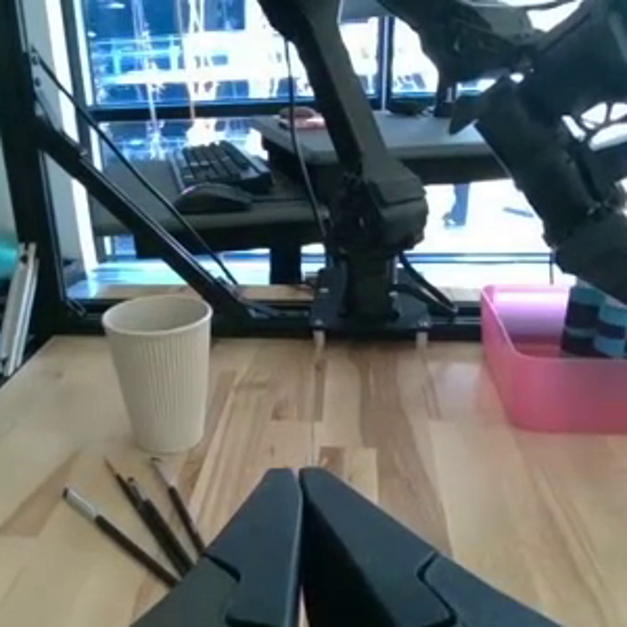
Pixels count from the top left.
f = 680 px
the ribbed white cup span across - 6.7 cm
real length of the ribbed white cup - 12.3 cm
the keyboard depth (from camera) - 122.3 cm
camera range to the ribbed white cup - 51.1 cm
